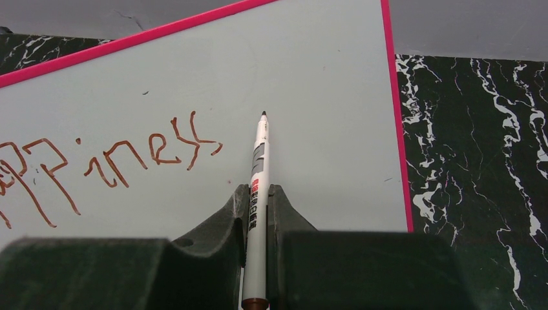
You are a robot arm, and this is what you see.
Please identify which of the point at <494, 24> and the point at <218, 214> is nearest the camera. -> Of the point at <494, 24> and the point at <218, 214>, the camera is closer to the point at <218, 214>.
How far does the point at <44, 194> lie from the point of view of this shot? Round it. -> Measured from the camera, the point at <44, 194> is 7 inches away.
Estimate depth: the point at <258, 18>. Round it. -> The depth of the point at <258, 18> is 7 inches.
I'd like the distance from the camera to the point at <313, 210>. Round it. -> From the look of it, the point at <313, 210> is 10 inches from the camera.
